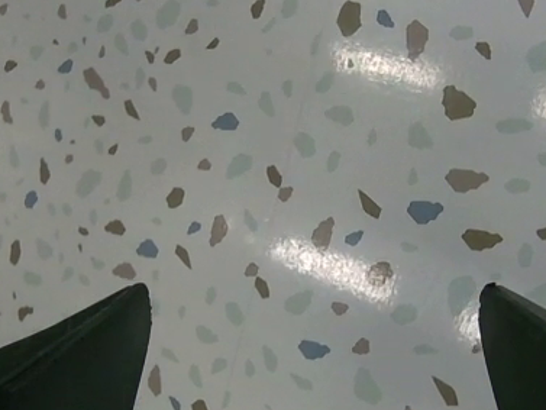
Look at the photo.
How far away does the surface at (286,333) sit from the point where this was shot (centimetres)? approx. 33.3 cm
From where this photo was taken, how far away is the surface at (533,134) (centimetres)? approx. 26.3 cm
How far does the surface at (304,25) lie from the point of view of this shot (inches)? approx. 12.8 in
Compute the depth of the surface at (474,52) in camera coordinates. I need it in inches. approx. 10.9 in
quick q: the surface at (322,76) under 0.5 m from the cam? yep
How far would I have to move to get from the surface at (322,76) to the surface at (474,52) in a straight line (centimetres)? approx. 8.4 cm
